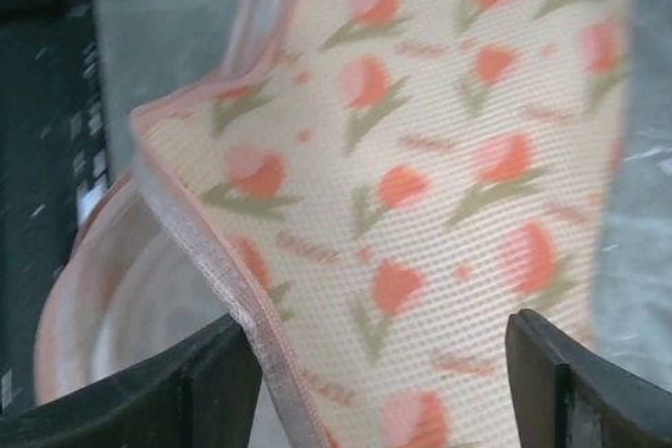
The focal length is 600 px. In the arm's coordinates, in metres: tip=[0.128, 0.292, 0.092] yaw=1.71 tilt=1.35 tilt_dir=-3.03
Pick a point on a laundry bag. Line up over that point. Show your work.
Laundry bag: pixel (361, 188)
Going straight down, the gripper lands at: (375, 376)
Offset right in the picture ≈ -0.008 m
Offset up in the picture ≈ 0.068 m
Picture right, in the arm's axes = (cos(yaw), sin(yaw)) = (cos(1.71), sin(1.71)) = (-0.139, 0.990)
Picture up, in the arm's axes = (-sin(yaw), cos(yaw)) = (-0.990, -0.139)
Move = offset right · picture right + offset up · picture up = -0.008 · (-0.139, 0.990) + 0.068 · (-0.990, -0.139) = (-0.066, -0.017) m
Goal = tip + move = (0.128, 0.292) + (-0.066, -0.017) = (0.062, 0.275) m
Length of the move = √((-0.066)² + (-0.017)²) = 0.068 m
Lined up to begin with (within 0.02 m)? 0.068 ≥ 0.02, so no
